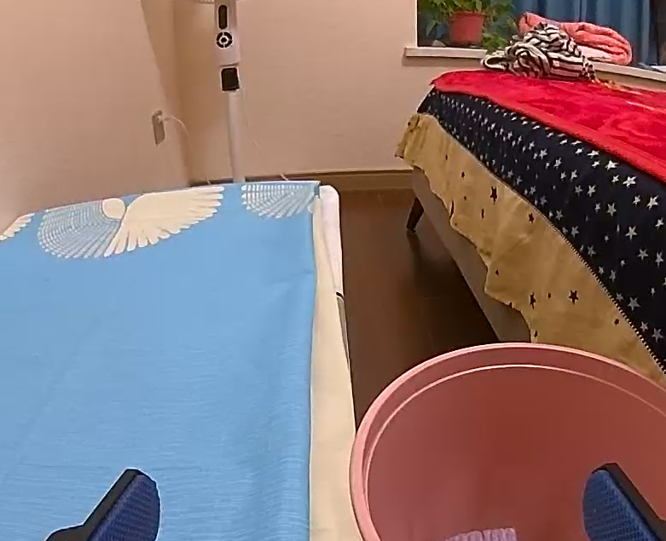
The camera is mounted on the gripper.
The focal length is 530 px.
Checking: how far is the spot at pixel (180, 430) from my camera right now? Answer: Maybe 291 millimetres.
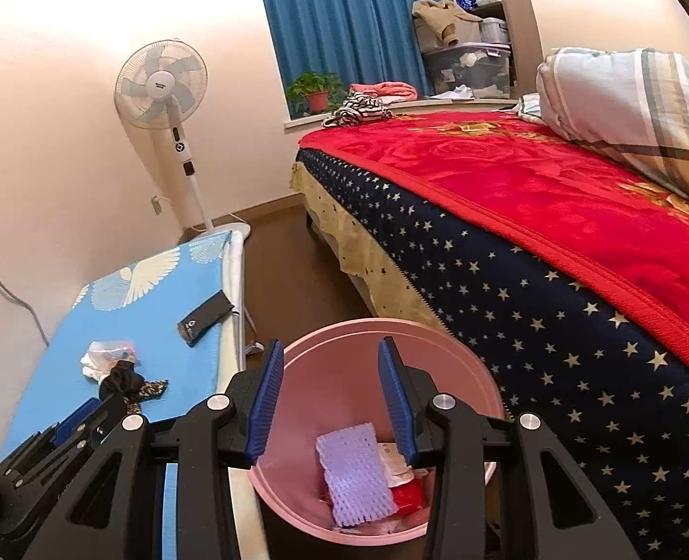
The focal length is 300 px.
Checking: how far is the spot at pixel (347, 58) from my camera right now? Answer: Maybe 1816 millimetres.
